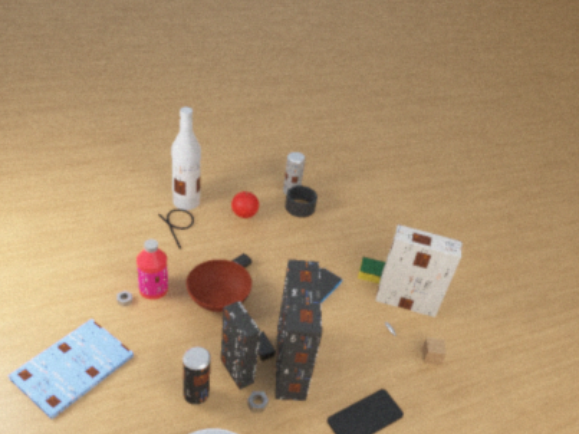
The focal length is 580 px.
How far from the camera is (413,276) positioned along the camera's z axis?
4.575 feet

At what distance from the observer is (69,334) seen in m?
1.29

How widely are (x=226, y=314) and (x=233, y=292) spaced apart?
267 millimetres

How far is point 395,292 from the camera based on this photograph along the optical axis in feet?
4.73

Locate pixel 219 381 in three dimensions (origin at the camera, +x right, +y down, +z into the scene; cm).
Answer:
(-15.0, 35.6, 125.4)

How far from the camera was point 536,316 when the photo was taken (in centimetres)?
150.0

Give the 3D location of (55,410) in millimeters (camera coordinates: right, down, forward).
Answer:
(-454, 378, 1154)

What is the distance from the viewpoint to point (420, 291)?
1.42m

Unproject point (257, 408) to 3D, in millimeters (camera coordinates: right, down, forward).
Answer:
(-64, 397, 1195)

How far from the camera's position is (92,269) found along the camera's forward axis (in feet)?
4.78

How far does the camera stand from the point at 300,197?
1.76 m

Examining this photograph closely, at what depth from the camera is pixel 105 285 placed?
4.673 ft

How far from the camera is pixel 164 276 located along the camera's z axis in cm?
137.9
